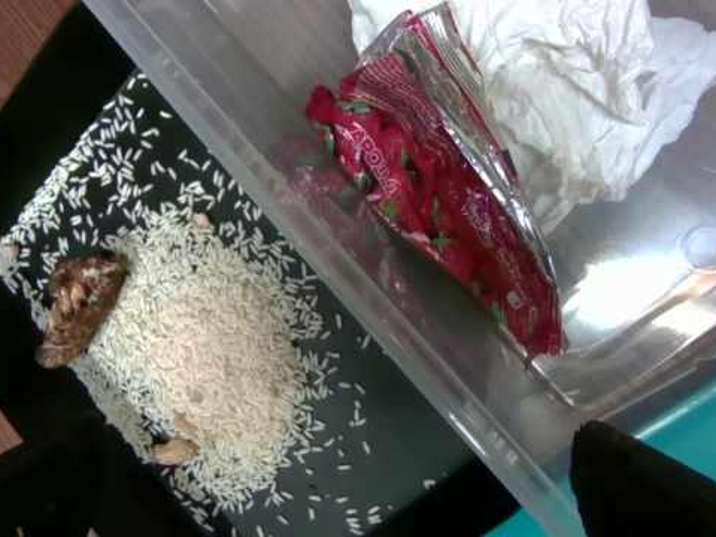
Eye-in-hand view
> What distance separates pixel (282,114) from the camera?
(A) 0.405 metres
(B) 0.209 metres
B
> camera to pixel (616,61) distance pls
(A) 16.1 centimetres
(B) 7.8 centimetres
A
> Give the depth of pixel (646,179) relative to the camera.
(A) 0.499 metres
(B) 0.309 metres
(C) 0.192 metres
C
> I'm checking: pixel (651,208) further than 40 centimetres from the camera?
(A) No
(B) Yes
A
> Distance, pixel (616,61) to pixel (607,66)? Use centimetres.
0.3 centimetres
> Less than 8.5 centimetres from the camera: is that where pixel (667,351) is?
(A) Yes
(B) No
B
